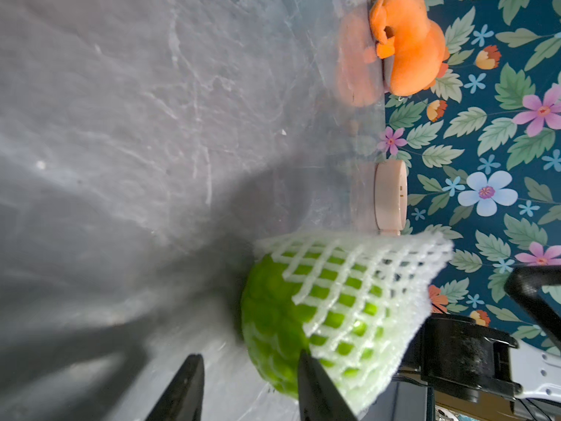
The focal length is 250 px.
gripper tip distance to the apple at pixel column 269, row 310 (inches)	1
